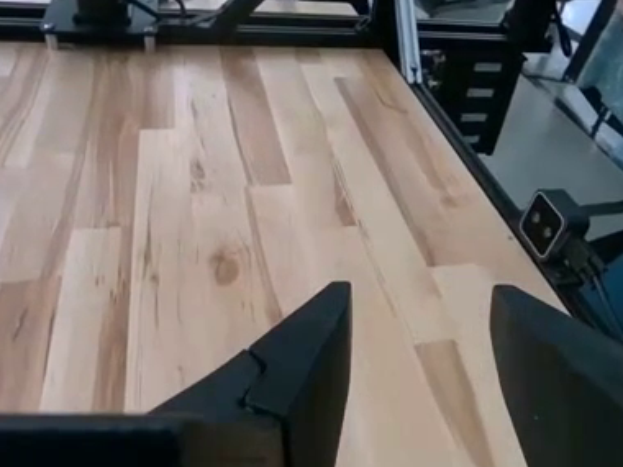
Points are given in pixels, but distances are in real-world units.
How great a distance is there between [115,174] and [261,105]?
19.1cm

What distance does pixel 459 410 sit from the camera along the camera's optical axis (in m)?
0.331

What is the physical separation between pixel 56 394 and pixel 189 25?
527 mm

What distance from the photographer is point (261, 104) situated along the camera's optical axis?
0.614 m

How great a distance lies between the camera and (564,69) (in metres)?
3.251

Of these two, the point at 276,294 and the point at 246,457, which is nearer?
the point at 246,457

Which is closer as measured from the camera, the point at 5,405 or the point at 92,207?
the point at 5,405

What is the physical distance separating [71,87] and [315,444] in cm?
61.8

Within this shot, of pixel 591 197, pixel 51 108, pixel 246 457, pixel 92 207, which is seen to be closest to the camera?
pixel 246 457

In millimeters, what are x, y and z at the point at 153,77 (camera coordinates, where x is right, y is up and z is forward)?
(-181, 182, 640)

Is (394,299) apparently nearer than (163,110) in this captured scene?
Yes

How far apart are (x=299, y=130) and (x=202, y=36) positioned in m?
0.244

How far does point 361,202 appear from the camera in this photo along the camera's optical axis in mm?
486

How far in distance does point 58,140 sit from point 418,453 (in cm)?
42.7

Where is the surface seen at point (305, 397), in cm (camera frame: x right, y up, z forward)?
(-0.1, -2.0, 6.6)

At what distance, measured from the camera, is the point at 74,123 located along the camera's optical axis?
0.549 m

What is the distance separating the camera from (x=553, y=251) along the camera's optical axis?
1.363ft

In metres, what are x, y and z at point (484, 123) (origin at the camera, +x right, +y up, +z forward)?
(0.302, 0.192, 0.893)

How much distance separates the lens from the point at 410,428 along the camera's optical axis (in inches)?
12.61

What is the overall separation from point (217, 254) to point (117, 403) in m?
0.135

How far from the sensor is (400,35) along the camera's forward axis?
0.721m

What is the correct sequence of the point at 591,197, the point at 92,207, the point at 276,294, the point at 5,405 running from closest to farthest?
the point at 5,405 < the point at 276,294 < the point at 92,207 < the point at 591,197

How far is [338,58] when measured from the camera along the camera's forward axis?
2.415 ft
